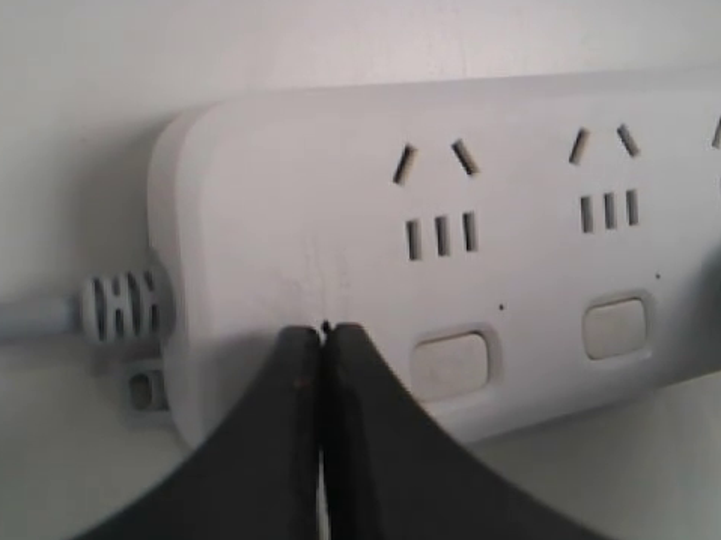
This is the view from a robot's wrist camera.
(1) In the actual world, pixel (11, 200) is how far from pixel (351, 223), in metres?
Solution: I get 0.062 metres.
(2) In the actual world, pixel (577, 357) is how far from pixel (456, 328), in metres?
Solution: I get 0.031 metres.
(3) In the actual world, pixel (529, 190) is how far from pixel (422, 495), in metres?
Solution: I get 0.093 metres.
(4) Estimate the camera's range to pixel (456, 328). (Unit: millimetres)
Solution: It's roughly 146 millimetres from the lens.
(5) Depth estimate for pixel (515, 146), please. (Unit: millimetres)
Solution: Estimated at 150 millimetres.
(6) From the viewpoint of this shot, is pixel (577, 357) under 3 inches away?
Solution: No
